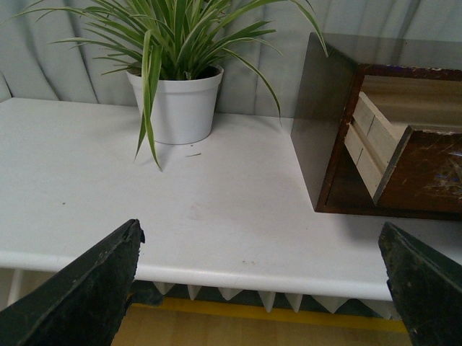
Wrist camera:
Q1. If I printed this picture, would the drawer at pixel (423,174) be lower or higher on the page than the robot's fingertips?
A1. higher

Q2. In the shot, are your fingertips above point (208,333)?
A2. yes

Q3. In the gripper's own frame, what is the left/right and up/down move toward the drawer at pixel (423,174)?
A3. right 14.3 centimeters, down 4.5 centimeters

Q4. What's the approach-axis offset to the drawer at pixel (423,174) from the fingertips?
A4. roughly 11.9 centimeters

